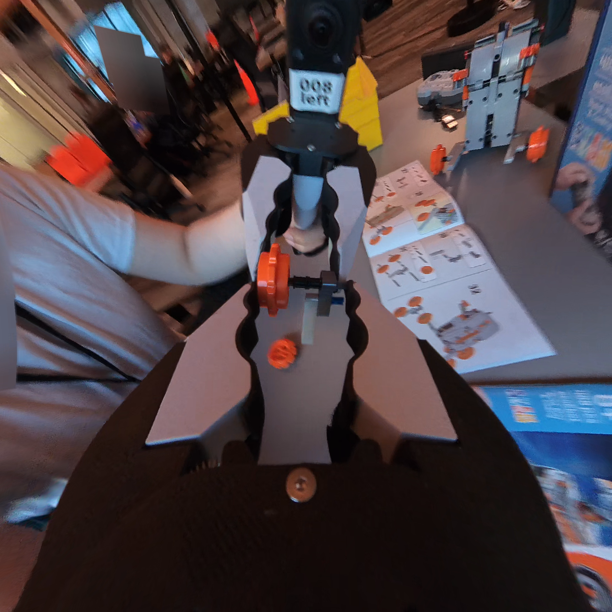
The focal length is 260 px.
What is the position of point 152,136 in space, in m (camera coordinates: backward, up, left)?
(-2.924, 1.929, 1.744)

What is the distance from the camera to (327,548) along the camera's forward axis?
0.139ft

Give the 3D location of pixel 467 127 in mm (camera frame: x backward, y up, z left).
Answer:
(-363, 252, -228)

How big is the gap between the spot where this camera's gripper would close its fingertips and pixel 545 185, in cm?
34.9

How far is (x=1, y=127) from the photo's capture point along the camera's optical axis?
378.9 cm

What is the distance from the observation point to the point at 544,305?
0.786ft

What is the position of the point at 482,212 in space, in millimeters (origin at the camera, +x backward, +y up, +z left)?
(-325, 119, -224)

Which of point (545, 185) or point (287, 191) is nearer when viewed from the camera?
point (287, 191)

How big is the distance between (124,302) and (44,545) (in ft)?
1.39

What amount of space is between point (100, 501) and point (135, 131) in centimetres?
385.7

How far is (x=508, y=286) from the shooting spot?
262 mm

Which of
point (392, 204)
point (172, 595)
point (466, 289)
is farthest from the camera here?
point (392, 204)

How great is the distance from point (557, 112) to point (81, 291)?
717mm

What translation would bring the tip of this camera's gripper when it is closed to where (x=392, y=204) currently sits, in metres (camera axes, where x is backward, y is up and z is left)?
(-0.244, 0.144, -0.135)

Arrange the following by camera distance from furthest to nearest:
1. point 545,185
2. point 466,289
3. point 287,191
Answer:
point 545,185 → point 466,289 → point 287,191

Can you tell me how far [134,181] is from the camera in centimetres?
215.5

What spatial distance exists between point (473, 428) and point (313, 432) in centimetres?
23.2

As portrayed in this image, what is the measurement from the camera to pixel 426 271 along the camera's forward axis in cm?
30.8

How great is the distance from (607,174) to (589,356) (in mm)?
150

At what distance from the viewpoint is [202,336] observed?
0.308 ft

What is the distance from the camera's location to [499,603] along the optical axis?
0.04m

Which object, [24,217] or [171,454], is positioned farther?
[24,217]

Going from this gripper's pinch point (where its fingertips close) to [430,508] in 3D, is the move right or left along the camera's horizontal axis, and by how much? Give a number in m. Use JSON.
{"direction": "right", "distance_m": 0.024}

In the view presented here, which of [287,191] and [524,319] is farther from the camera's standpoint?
[524,319]

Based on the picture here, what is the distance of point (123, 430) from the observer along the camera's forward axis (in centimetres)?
6.4

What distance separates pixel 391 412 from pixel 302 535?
35 mm

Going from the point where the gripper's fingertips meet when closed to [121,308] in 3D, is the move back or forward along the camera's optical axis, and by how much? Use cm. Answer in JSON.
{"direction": "forward", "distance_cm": 23.8}
